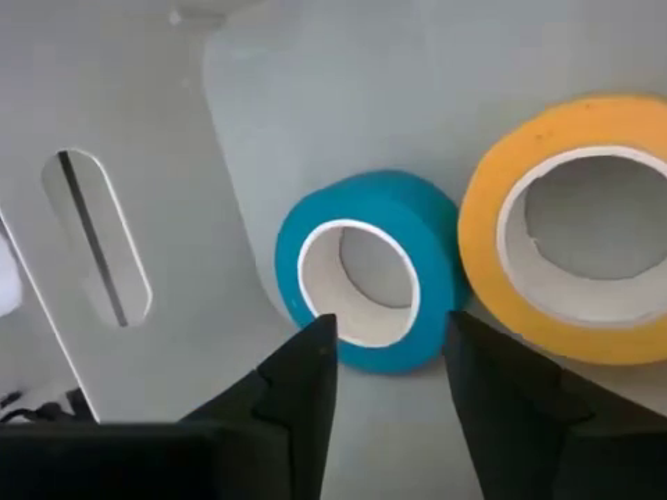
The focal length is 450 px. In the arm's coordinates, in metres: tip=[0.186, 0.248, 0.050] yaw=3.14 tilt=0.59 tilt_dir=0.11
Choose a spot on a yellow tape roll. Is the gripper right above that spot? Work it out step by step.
Yellow tape roll: at (637, 320)
Going straight down, the gripper lands at: (429, 291)
Offset right in the picture ≈ 0.049 m
Offset up in the picture ≈ 0.005 m, after correcting for the viewing angle (in raw pixels, the point is below the landing spot)
Picture right, in the arm's axes = (cos(yaw), sin(yaw)) = (cos(3.14), sin(3.14)) = (-1.000, 0.002)
Picture up, in the arm's axes = (-sin(yaw), cos(yaw)) = (-0.002, -1.000)
Move = offset right * picture right + offset up * picture up = 0.049 * (-1.000, 0.002) + 0.005 * (-0.002, -1.000) = (-0.049, -0.005) m
New position = tip + move = (0.186, 0.248) + (-0.049, -0.005) = (0.137, 0.243) m
Distance to move = sqrt((-0.049)^2 + (-0.005)^2) = 0.049 m
Lined up (within 0.02 m)? 0.049 >= 0.02, so no
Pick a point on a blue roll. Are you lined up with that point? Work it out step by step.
Blue roll: at (386, 203)
Going straight down, the gripper lands at: (429, 291)
Offset right in the picture ≈ -0.015 m
Offset up in the picture ≈ 0.023 m
Picture right, in the arm's axes = (cos(yaw), sin(yaw)) = (cos(3.14), sin(3.14)) = (-1.000, 0.002)
Picture up, in the arm's axes = (-sin(yaw), cos(yaw)) = (-0.002, -1.000)
Move = offset right * picture right + offset up * picture up = -0.015 * (-1.000, 0.002) + 0.023 * (-0.002, -1.000) = (0.015, -0.023) m
New position = tip + move = (0.186, 0.248) + (0.015, -0.023) = (0.201, 0.225) m
Distance to move = sqrt(0.015^2 + (-0.023)^2) = 0.027 m
Lined up (within 0.02 m)? 0.027 >= 0.02, so no
